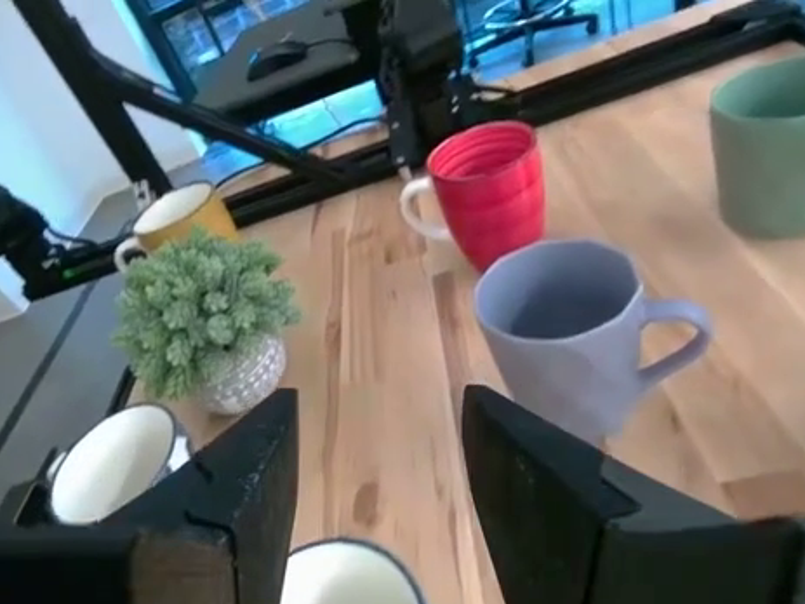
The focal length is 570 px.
Question: If the red mug seen at column 484, row 180 were knocked directly away from the teal green mug seen at column 790, row 155, would it slide toward the left or right edge of the picture?
Answer: left

Question: If the red mug seen at column 484, row 180 started tipping sideways toward the handle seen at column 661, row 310, which side of the red mug seen at column 484, row 180, right or left as the camera sees it, would need a brace?
Answer: right

Question: Relative to the handle, which way, left or right in the camera view, is the gripper's sideways misalignment?
Answer: left

Question: Considering only the red mug seen at column 484, row 180 and the handle, is the red mug seen at column 484, row 180 in the foreground or the background?
Answer: the background

Question: If a lamp at the camera lit two equally pale objects, which would get less light, the handle or the red mug seen at column 484, row 180?
Answer: the red mug

Question: With y pointing up, when moving the mouse from the handle to the red mug seen at column 484, row 180, is the vertical offset negative or positive?
Answer: positive

